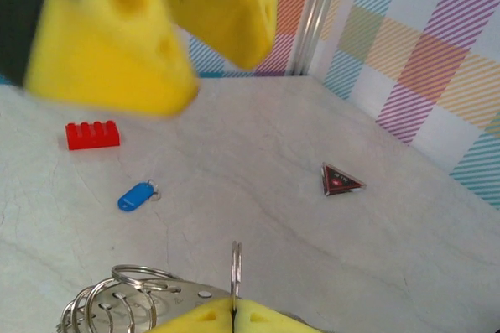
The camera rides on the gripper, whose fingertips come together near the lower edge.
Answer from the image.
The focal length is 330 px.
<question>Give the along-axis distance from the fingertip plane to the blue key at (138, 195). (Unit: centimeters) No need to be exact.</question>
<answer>26 centimeters</answer>
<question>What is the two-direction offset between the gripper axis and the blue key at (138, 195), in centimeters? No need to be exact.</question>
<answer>Left: 10 centimeters, down: 9 centimeters</answer>
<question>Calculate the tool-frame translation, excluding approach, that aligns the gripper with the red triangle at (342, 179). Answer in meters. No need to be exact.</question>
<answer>Right: 0.16 meters, down: 0.11 meters</answer>
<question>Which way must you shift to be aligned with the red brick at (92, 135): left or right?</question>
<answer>Left</answer>
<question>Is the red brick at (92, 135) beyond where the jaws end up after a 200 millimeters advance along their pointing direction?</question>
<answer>Yes</answer>
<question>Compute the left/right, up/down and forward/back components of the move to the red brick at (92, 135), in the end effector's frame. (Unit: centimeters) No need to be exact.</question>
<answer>Left: 18 centimeters, down: 5 centimeters, forward: 34 centimeters</answer>
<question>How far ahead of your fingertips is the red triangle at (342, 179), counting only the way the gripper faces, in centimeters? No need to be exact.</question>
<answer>35 centimeters</answer>
